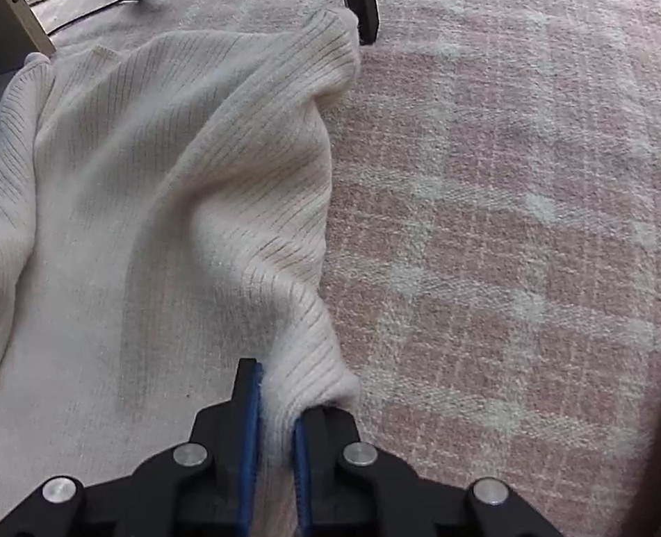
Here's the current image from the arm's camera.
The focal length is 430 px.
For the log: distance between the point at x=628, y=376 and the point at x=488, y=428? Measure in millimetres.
60 millimetres

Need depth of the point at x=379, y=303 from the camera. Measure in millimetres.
161 millimetres

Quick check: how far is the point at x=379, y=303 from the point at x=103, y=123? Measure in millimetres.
184 millimetres

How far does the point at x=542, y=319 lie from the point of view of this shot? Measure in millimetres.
145 millimetres

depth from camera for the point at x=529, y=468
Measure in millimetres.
129 millimetres

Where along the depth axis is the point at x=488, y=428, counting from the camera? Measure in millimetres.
137 millimetres

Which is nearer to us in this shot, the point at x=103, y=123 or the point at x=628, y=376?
the point at x=628, y=376

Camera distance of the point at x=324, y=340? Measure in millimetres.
119 millimetres

